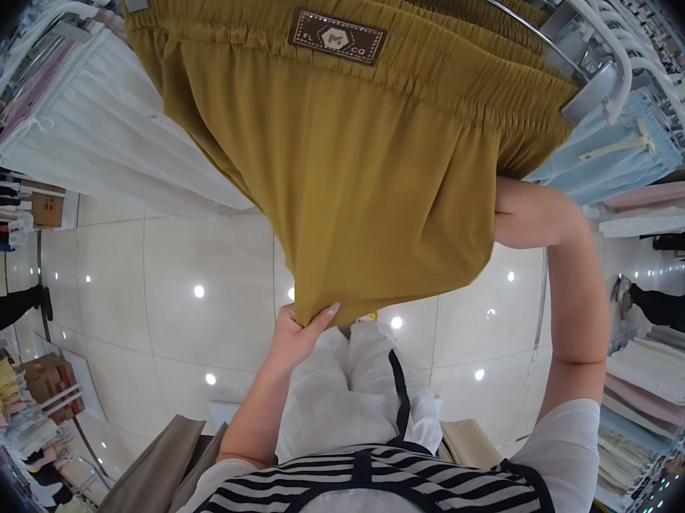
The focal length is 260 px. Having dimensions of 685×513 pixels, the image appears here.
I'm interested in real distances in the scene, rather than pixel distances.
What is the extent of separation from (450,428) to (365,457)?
0.801 meters

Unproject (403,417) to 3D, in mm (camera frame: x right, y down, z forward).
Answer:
(119, 311, 430)

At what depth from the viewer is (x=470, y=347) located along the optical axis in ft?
4.033

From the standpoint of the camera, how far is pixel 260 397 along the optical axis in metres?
0.307

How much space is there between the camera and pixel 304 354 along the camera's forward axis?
31.5 cm

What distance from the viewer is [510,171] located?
0.599 ft

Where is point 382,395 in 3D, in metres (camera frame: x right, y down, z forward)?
(0.085, 0.295, 0.500)

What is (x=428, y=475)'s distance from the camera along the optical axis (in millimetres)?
189

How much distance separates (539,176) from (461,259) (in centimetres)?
42.6

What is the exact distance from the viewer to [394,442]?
36.6cm

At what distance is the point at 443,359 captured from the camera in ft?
4.084

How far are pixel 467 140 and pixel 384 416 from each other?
0.474 m

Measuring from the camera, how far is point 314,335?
0.317 meters

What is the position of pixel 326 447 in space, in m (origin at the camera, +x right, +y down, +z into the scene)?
(-0.027, 0.328, 0.363)

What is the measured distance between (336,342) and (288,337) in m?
0.696

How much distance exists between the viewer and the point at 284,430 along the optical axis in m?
0.451
